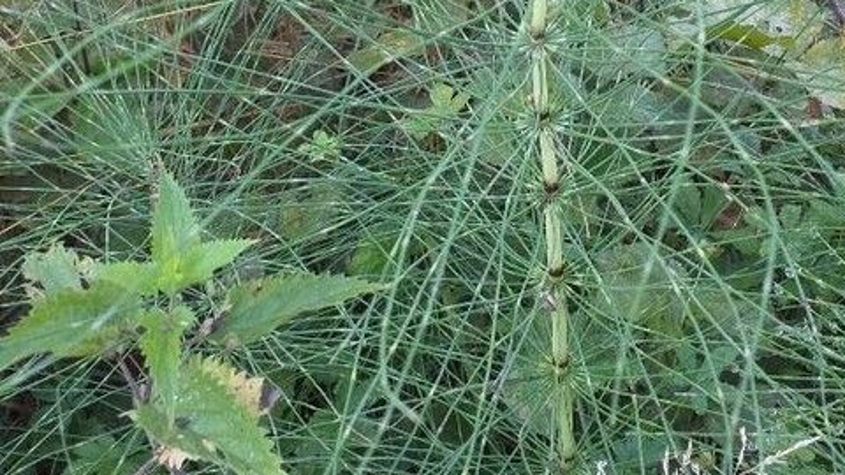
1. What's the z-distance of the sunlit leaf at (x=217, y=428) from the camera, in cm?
103.7 cm
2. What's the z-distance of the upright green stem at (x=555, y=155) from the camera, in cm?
113.2 cm
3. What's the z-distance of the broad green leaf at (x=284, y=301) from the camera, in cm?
109.3 cm
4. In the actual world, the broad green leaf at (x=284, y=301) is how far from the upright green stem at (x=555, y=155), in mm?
171 mm
